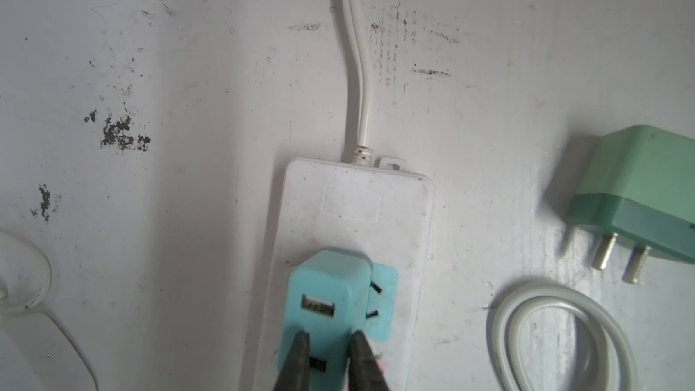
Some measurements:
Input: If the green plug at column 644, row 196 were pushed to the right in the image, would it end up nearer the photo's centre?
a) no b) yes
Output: a) no
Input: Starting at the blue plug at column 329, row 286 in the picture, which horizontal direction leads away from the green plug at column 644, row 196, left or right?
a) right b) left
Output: b) left
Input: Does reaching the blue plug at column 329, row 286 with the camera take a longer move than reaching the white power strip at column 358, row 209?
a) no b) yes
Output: a) no
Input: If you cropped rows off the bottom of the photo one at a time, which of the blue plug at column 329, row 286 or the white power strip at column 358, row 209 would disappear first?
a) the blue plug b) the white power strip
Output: a) the blue plug
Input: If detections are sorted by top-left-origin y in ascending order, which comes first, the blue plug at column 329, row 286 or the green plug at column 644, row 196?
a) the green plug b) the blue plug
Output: a) the green plug
